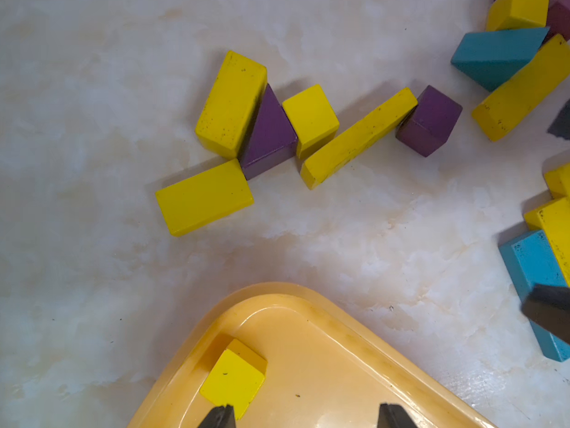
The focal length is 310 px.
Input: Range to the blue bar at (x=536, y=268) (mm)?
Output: 232 millimeters
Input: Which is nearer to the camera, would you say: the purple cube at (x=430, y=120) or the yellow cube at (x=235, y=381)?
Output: The yellow cube
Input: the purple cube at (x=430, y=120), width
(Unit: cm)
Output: 3.0 centimeters
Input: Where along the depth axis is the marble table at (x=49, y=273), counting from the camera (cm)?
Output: 21.1 centimeters
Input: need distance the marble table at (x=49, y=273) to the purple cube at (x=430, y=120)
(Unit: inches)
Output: 11.0 inches
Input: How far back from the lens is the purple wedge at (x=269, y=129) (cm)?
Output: 20.4 centimeters
